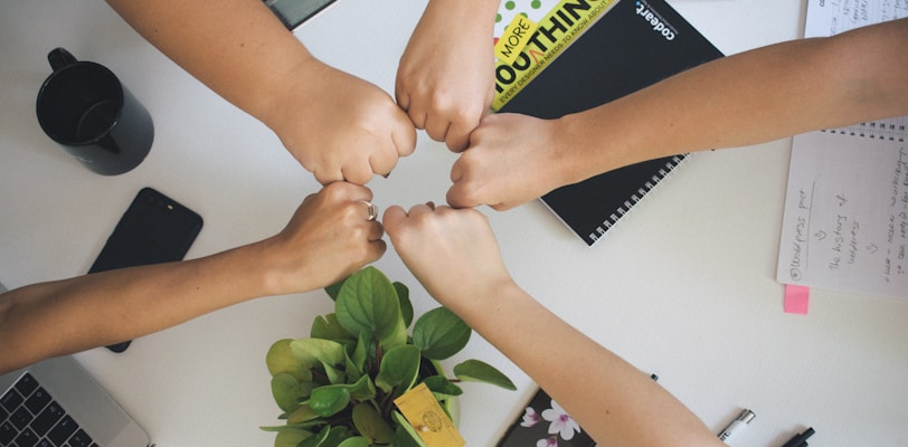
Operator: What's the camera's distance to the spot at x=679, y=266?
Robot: 77.3 cm.
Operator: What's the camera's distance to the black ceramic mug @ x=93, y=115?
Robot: 77.4 cm.
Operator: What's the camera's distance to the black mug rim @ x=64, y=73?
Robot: 74.9 cm.
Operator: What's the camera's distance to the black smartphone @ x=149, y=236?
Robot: 78.9 cm.
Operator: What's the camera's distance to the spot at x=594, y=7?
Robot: 81.5 cm.
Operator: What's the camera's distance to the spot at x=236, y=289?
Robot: 72.2 cm.
